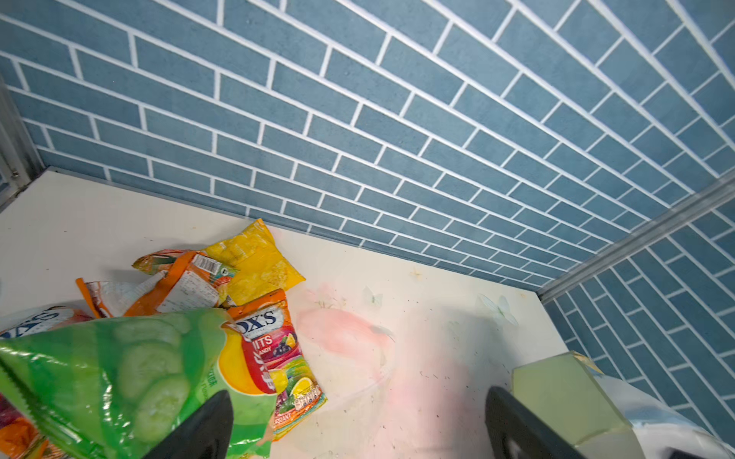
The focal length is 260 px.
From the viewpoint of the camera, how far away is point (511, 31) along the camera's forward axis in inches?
12.70

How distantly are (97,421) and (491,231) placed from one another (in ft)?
2.144

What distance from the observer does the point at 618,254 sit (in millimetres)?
678

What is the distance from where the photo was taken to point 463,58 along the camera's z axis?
34.0 cm

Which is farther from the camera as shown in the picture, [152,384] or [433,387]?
[433,387]

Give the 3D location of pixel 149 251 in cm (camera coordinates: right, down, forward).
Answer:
(-29.8, 0.1, 36.8)

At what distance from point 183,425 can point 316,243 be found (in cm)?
44.6

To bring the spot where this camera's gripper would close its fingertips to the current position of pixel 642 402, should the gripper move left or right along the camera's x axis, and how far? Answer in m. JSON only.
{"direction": "right", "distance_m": 0.300}

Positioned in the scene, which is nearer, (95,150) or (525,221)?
(95,150)

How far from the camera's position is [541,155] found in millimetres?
458

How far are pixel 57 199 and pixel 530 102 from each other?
0.691m

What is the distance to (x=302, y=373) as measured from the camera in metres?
0.333

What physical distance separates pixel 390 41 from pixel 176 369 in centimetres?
38.8

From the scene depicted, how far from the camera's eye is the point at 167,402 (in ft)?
0.550

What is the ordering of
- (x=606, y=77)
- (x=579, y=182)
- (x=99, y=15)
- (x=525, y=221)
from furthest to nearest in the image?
(x=525, y=221) > (x=579, y=182) > (x=606, y=77) > (x=99, y=15)

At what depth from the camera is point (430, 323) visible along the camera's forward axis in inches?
20.61

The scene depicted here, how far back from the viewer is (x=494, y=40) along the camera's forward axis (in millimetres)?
328

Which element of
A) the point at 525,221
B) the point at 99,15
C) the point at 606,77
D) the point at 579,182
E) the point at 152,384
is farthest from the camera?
the point at 525,221

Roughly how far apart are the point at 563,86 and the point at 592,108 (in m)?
0.073

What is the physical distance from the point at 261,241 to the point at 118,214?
0.205m

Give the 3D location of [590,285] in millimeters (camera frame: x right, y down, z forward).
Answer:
(664, 91, 732)

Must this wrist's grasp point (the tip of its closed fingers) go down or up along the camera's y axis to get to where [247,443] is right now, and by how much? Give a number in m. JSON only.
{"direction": "down", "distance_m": 0.095}

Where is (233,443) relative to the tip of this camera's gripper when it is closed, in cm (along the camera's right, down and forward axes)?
(-9.7, 9.0, 10.8)

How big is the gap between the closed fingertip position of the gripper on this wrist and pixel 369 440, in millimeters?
321

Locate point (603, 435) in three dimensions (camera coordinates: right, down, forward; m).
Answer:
(0.252, 0.175, 0.261)

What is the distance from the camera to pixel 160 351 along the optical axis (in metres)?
0.176

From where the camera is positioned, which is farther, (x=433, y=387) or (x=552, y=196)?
(x=552, y=196)
